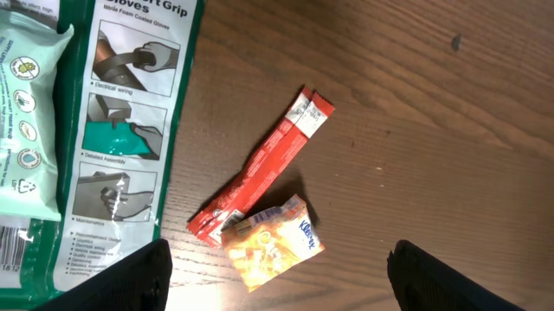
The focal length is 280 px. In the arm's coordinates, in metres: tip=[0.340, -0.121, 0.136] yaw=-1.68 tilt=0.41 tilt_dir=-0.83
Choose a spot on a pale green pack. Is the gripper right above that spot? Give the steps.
Pale green pack: pixel (33, 44)
Spot straight below the gripper: (228, 171)
Offset right in the image ~ -0.112 m
Offset up in the image ~ 0.084 m
Image right, in the arm's axes = (cos(yaw), sin(yaw)) = (cos(-1.68), sin(-1.68)) = (-0.109, -0.994)
Image up, in the arm's axes = (-sin(yaw), cos(yaw)) = (0.994, -0.109)
Move = offset right * image right + offset up * image up = -0.112 * (-0.109, -0.994) + 0.084 * (0.994, -0.109) = (0.096, 0.102) m
New position = tip + move = (0.340, -0.121) + (0.096, 0.102) = (0.436, -0.019) m
Distance to move = sqrt(0.096**2 + 0.102**2) = 0.140 m
Lined up (within 0.02 m)? 0.140 >= 0.02, so no
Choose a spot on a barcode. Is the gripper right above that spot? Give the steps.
Barcode: pixel (12, 243)
Spot straight below the gripper: (228, 171)
Offset right in the image ~ -0.148 m
Offset up in the image ~ -0.042 m
Image right, in the arm's axes = (cos(yaw), sin(yaw)) = (cos(-1.68), sin(-1.68)) = (-0.109, -0.994)
Image up, in the arm's axes = (-sin(yaw), cos(yaw)) = (0.994, -0.109)
Move = offset right * image right + offset up * image up = -0.148 * (-0.109, -0.994) + (-0.042) * (0.994, -0.109) = (-0.026, 0.152) m
New position = tip + move = (0.340, -0.121) + (-0.026, 0.152) = (0.314, 0.031) m
Distance to move = sqrt((-0.026)**2 + 0.152**2) = 0.154 m
Lined up (within 0.02 m)? 0.154 >= 0.02, so no
